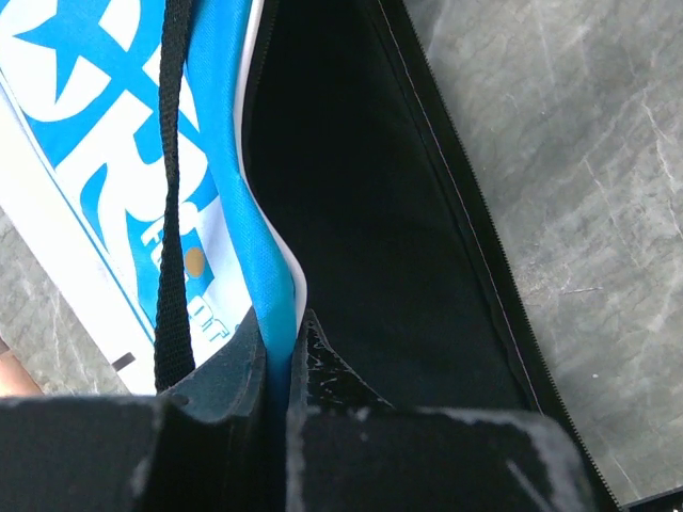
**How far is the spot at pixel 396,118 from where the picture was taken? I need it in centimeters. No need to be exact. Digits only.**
25

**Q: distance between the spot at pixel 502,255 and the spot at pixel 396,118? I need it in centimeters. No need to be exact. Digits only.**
10

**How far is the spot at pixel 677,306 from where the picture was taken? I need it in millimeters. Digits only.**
250

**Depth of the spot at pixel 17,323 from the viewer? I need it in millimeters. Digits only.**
371

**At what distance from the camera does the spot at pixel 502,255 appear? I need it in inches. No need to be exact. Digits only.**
10

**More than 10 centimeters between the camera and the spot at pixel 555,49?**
Yes.

